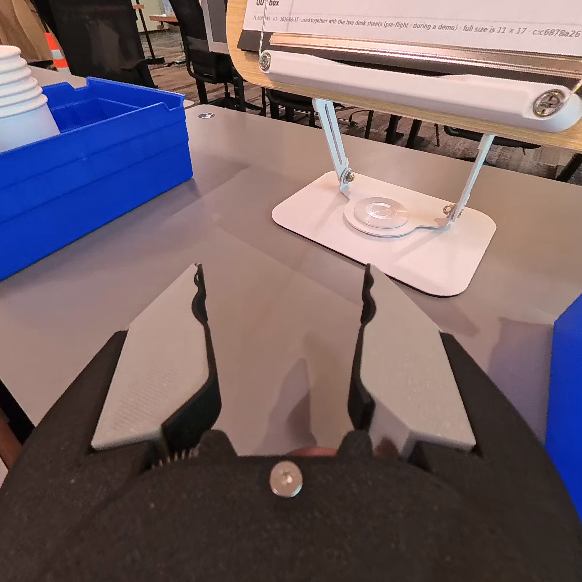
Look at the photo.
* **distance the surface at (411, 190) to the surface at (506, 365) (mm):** 251
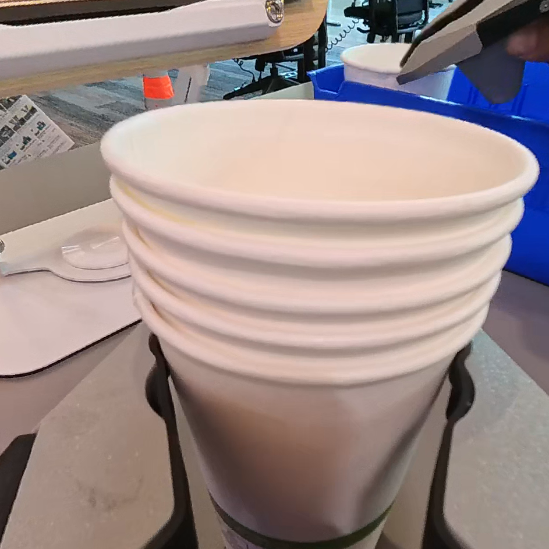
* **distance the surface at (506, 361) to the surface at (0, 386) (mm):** 260
